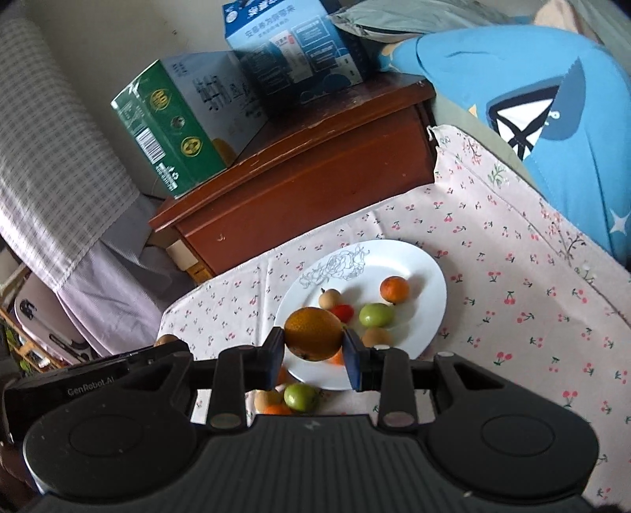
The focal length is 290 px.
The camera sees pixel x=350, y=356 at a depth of 0.110 meters.
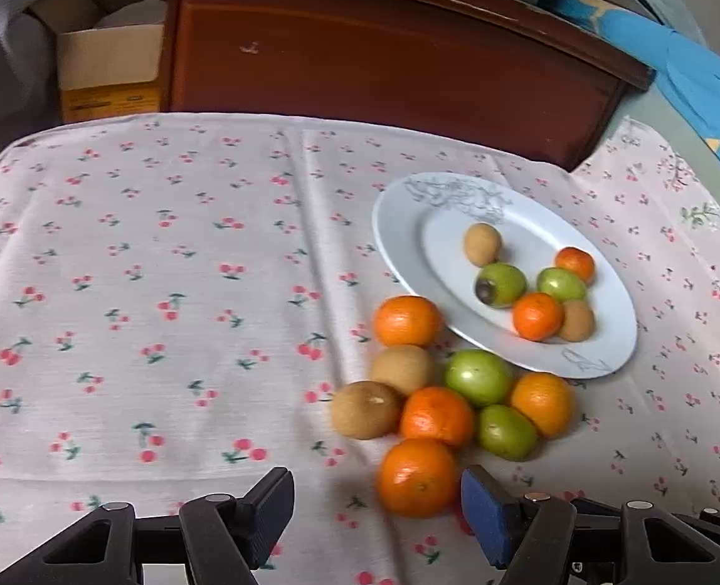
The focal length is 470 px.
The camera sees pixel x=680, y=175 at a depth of 0.366 meters.
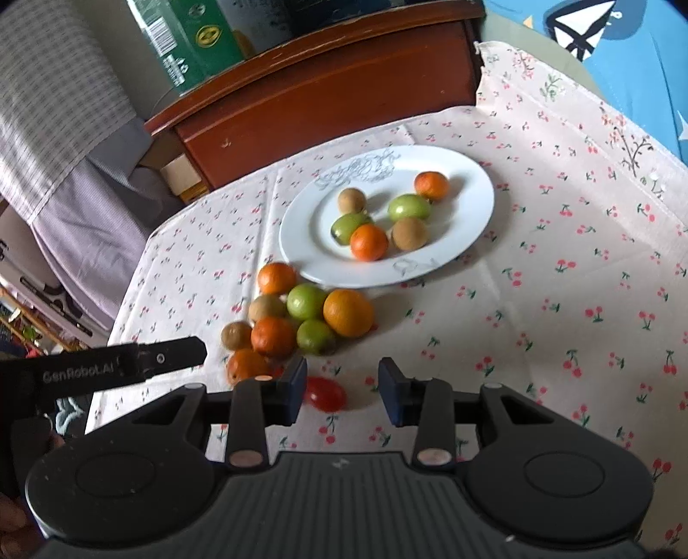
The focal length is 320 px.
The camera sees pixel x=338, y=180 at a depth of 0.341 meters.
